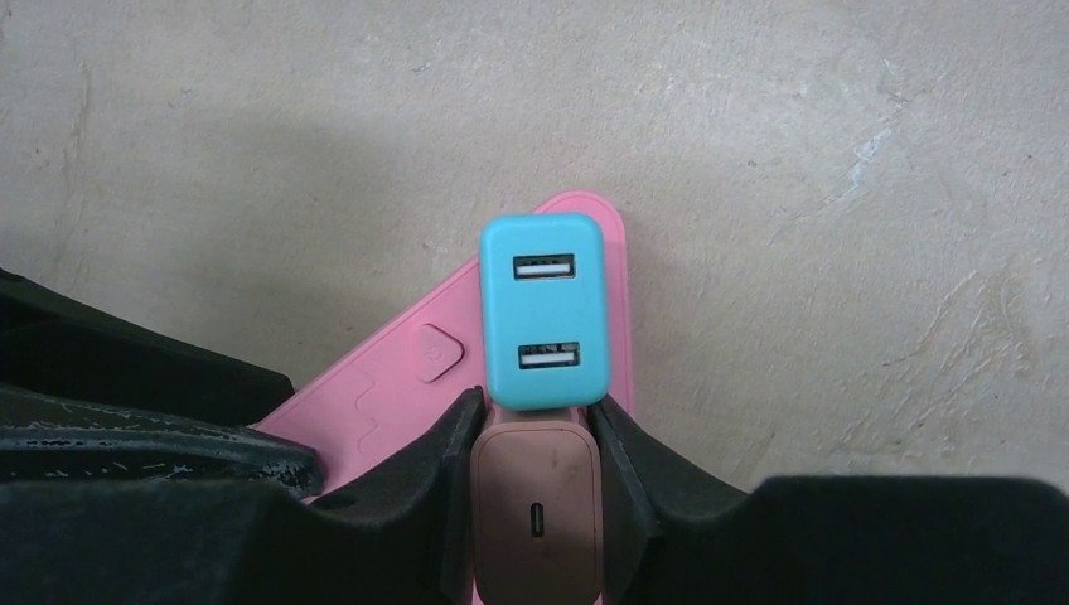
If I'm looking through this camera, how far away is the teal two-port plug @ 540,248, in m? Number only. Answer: 0.110
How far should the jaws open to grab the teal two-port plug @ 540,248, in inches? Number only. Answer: 1.0
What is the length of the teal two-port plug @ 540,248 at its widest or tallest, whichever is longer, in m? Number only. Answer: 0.039
